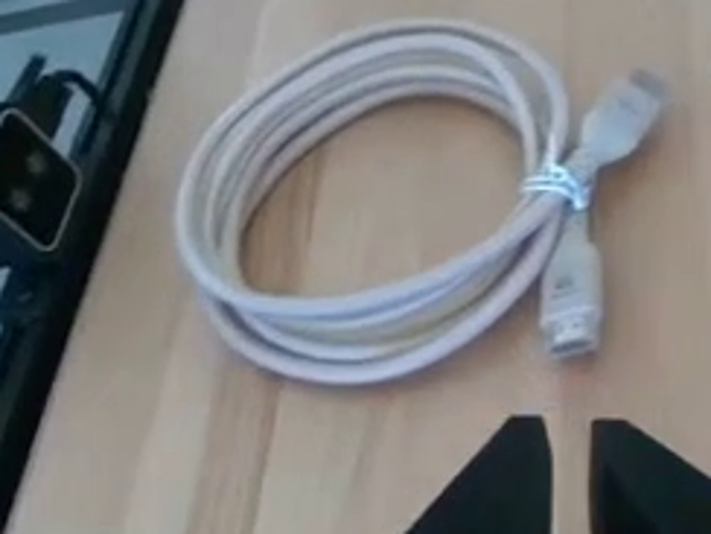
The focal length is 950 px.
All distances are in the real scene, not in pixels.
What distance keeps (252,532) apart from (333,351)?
0.195ft

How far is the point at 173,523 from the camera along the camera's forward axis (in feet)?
0.992

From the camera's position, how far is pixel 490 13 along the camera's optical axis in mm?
384

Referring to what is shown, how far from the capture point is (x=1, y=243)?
1.204 ft

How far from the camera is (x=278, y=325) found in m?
0.307

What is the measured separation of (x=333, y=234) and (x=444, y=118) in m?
0.062

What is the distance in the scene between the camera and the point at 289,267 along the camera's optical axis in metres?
0.344

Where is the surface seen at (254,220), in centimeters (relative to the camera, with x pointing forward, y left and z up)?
(36.3, 3.6, 1.7)

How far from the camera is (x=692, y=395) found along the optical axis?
25.9 cm

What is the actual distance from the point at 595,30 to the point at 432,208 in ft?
0.321

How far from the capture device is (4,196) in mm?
361

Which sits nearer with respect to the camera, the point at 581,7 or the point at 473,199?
the point at 473,199

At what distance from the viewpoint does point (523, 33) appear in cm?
37.1

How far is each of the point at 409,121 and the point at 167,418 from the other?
0.140m

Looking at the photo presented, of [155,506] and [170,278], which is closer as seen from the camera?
[155,506]

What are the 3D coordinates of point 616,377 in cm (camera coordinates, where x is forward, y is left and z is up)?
(27.2, -7.7, -3.3)

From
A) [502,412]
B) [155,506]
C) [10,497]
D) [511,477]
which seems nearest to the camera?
[511,477]

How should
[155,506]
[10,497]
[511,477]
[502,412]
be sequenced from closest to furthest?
[511,477] → [502,412] → [155,506] → [10,497]

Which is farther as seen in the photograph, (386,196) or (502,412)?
(386,196)

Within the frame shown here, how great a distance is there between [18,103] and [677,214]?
0.251 meters

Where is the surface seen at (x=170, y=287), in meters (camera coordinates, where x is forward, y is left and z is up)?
(0.363, 0.067, -0.008)

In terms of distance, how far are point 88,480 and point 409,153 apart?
158 millimetres

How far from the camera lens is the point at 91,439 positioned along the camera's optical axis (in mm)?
335
